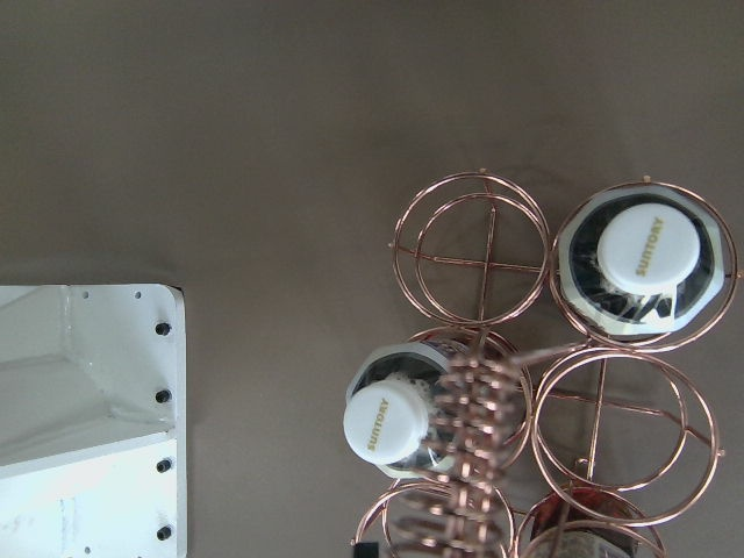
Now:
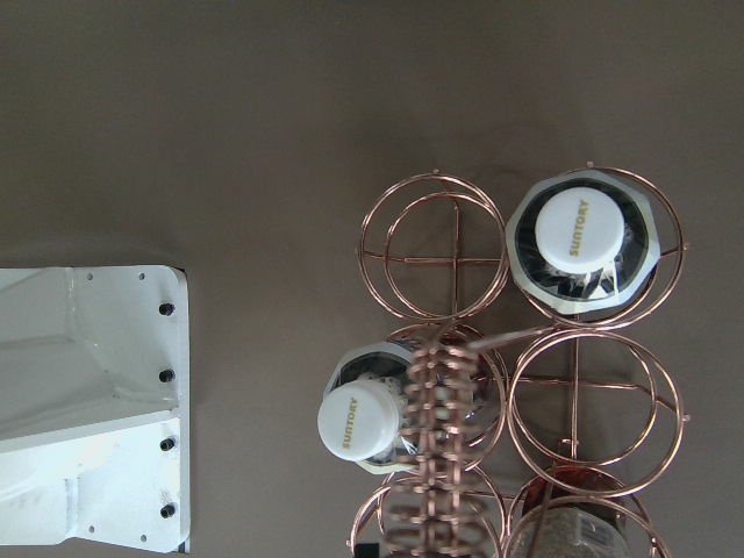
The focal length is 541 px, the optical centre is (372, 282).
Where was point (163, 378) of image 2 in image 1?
[159, 398]
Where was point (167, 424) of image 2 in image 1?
[164, 446]
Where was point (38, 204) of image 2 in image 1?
[33, 220]
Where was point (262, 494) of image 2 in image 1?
[260, 518]
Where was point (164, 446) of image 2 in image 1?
[160, 468]
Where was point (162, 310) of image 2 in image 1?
[158, 330]
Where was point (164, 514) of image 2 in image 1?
[160, 536]
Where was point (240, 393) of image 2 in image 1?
[238, 415]
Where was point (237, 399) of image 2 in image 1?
[235, 421]
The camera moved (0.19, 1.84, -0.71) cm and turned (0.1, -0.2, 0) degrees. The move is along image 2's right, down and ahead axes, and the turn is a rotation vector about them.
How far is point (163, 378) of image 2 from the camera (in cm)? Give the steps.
In image 1: (159, 398)
Lens distortion: small
Corrected for the turn = (159, 398) rotated by (-0.1, 0.2, 0) degrees = (161, 399)
Disparity in y = 399 - 378 = 21 px
Pixels from centre = 399 - 282 = 117 px
Depth = (focal length * move down - pixels from centre * move ahead) / disparity = (541 * 1.84 - 117 * (-0.71)) / 21 = (995.44 - (-83.07)) / 21 = 1078.51 / 21 = 51.4 cm
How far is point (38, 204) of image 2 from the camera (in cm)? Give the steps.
In image 1: (33, 220)
Lens distortion: small
Corrected for the turn = (33, 220) rotated by (-0.1, 0.2, 0) degrees = (36, 221)
Disparity in y = 221 - 204 = 17 px
Pixels from centre = 221 - 282 = -61 px
Depth = (focal length * move down - pixels from centre * move ahead) / disparity = (541 * 1.84 - (-61) * (-0.71)) / 17 = (995.44 - 43.31) / 17 = 952.13 / 17 = 56.0 cm
